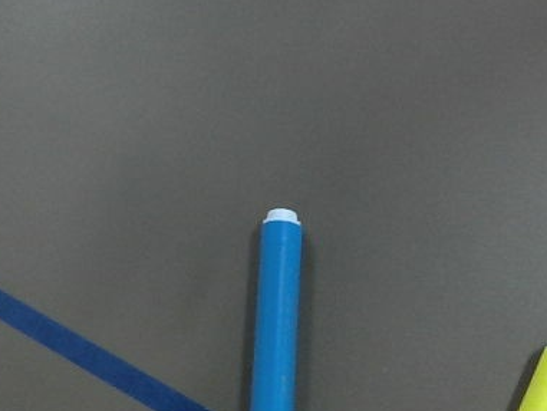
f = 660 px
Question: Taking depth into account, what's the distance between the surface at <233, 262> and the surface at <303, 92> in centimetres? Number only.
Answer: 7.7

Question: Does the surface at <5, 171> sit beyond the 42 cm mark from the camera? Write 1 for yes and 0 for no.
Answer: 0

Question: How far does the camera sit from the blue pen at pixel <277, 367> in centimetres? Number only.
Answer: 23.7

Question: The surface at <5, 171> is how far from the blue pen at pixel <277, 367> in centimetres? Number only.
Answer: 14.1

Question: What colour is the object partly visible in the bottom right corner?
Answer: Bright yellow

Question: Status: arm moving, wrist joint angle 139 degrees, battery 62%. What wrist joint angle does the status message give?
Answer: 139 degrees

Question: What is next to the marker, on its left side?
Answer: A dark blue strip is to the left of the marker.

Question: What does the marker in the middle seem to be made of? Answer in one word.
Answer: Plastic

